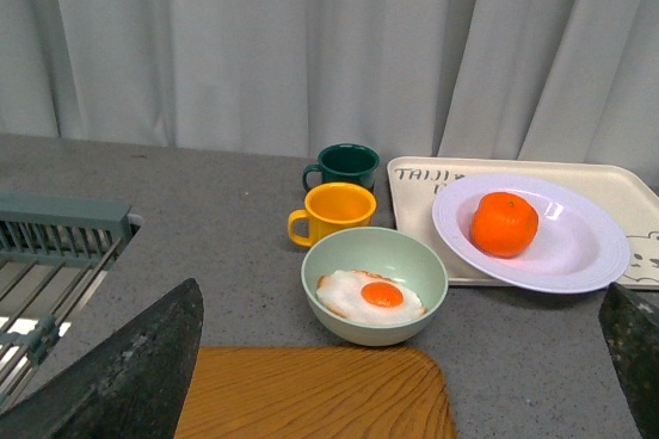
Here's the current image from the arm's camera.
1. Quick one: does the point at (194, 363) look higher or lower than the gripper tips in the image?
The point at (194, 363) is lower in the image.
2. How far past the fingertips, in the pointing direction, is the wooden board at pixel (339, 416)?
Roughly 155 millimetres ahead of the tips.
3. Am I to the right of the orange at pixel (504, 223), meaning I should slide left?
No
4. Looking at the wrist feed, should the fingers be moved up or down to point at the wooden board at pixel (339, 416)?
Down, toward the wooden board at pixel (339, 416).
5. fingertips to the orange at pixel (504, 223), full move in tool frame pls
Move the gripper 155 millimetres to the right, 207 millimetres down and 365 millimetres forward.
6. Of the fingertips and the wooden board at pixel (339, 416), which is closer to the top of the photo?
The fingertips are nearer the top of the photo than the wooden board at pixel (339, 416).
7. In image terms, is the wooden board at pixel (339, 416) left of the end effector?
Yes
